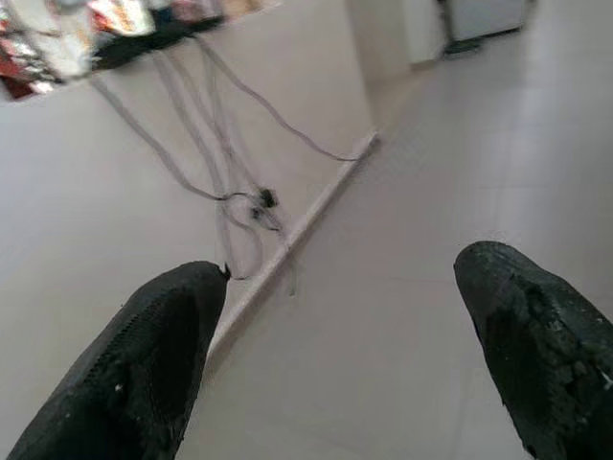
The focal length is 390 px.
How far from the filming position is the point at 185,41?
954 millimetres

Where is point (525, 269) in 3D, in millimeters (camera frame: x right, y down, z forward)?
(45, 9, 79)

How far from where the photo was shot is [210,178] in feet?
3.41

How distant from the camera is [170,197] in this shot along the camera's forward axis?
0.94 metres

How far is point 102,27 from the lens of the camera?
88.6 centimetres

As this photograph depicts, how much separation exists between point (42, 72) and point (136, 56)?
0.610 ft

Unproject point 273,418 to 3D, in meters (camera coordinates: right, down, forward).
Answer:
(-0.074, 0.440, 0.898)

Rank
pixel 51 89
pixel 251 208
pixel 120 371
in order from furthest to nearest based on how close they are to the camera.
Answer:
pixel 251 208 > pixel 51 89 > pixel 120 371

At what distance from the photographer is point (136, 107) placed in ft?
2.84

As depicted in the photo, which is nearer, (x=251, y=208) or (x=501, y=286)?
(x=501, y=286)

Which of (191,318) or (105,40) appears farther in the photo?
(105,40)

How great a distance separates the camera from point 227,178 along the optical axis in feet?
3.58

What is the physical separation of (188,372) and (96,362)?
20 mm

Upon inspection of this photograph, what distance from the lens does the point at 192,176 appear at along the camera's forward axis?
0.99 m

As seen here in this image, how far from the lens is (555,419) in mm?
66

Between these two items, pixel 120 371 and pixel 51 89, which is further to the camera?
pixel 51 89

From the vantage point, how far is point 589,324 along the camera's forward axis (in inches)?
2.52

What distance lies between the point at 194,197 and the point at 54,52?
16.97 inches

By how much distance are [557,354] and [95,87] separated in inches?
36.70

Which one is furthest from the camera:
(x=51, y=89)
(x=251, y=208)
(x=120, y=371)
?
(x=251, y=208)

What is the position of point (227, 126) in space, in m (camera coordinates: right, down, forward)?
(-0.217, -0.278, 1.079)

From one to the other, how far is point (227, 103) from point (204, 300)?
1065 mm

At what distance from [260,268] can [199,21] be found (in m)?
0.70
